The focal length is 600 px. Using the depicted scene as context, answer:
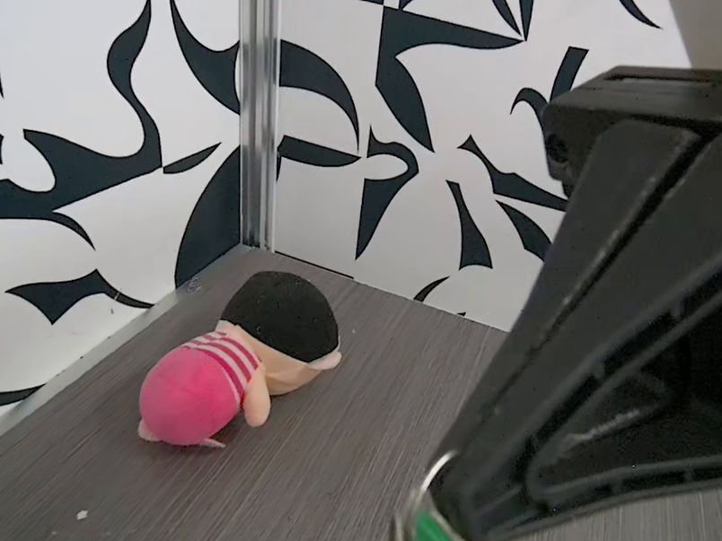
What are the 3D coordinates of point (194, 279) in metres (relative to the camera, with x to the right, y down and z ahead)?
(-0.202, 0.011, 0.765)

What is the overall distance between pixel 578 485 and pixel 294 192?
748 millimetres

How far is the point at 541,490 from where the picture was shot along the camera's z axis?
0.098 meters

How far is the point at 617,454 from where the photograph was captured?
107mm

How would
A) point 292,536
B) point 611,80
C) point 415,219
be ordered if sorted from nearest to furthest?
point 611,80 < point 292,536 < point 415,219

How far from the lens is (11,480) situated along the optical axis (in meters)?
0.469

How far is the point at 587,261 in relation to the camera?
0.103 metres

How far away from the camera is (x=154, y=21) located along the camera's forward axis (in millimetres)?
609

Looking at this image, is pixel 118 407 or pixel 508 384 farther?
pixel 118 407

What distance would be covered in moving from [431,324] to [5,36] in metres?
0.471

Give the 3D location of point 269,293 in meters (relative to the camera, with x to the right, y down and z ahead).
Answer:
(-0.078, 0.020, 0.551)

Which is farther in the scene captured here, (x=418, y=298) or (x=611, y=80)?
(x=418, y=298)

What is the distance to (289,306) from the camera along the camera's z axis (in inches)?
21.42

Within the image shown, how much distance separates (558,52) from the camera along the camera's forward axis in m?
0.625

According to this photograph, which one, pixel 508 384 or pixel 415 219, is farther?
pixel 415 219

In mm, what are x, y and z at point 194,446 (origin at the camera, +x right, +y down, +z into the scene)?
(-136, 138, 512)

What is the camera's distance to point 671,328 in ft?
0.306

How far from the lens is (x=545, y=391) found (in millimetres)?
93

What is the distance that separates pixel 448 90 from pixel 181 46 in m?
0.292

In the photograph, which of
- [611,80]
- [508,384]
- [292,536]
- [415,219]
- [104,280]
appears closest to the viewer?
[508,384]

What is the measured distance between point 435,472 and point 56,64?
53.6 cm

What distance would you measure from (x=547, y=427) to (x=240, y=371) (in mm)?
432

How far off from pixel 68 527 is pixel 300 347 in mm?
212
